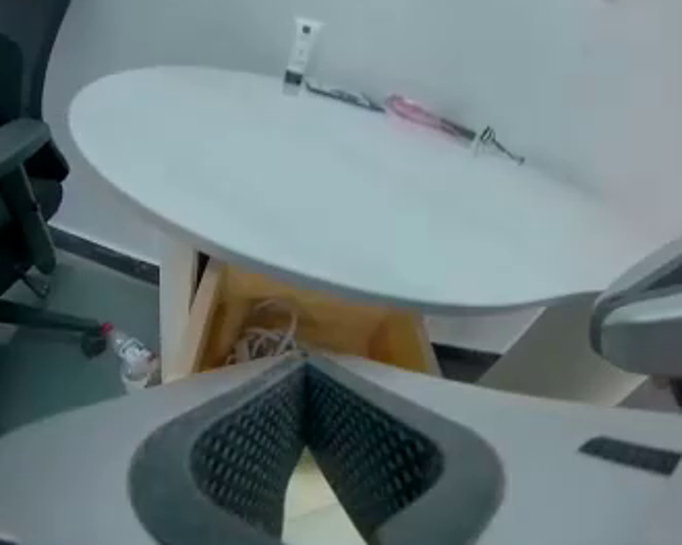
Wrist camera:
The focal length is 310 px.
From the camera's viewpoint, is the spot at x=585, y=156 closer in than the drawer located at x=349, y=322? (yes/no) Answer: no
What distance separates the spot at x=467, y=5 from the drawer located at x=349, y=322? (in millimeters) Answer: 665 millimeters
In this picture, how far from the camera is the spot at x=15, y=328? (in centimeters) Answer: 61.6 centimeters
